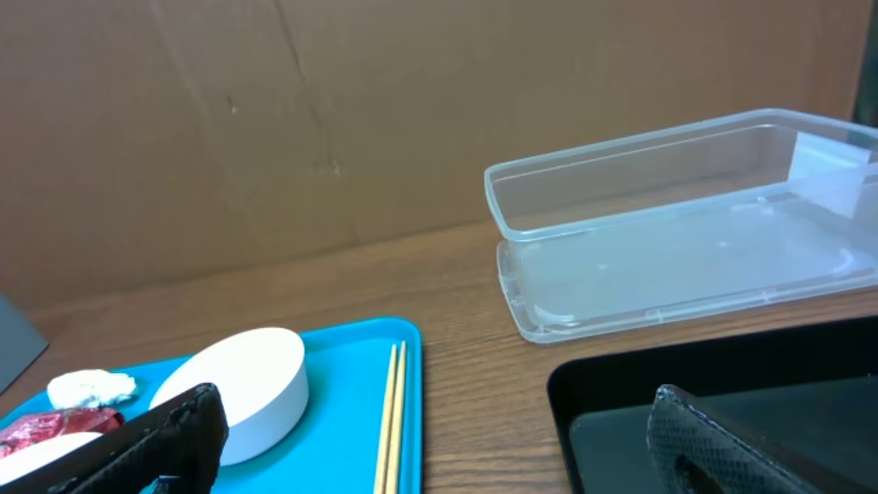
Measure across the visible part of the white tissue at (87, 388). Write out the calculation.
Physical span ≈ 8.7 cm
Endpoints: (47, 390), (134, 386)
Span in the image = √((134 − 47)² + (390 − 386)²) = 87 px
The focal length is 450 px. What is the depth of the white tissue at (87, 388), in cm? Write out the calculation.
Distance = focal length × physical span ÷ span in the image = 450 × 8.7 ÷ 87 = 45.0 cm
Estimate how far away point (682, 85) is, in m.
0.56
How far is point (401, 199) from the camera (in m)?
0.63
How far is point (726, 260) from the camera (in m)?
0.36
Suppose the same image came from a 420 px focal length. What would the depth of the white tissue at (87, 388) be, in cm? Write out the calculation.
Distance = focal length × physical span ÷ span in the image = 420 × 8.7 ÷ 87 = 42.0 cm
